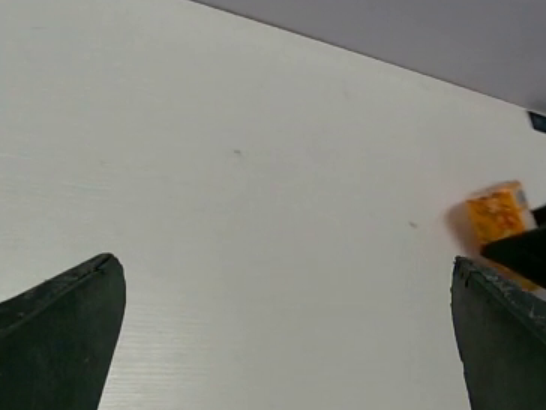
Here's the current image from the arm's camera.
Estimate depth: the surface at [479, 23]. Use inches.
26.1 inches.

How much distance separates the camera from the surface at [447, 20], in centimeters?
65.2 centimeters.

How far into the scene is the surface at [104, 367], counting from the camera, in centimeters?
14.0 centimeters.

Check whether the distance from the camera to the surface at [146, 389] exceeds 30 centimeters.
Yes.

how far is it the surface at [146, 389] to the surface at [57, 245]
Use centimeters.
12.1 centimeters.

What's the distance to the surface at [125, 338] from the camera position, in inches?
16.8 inches.

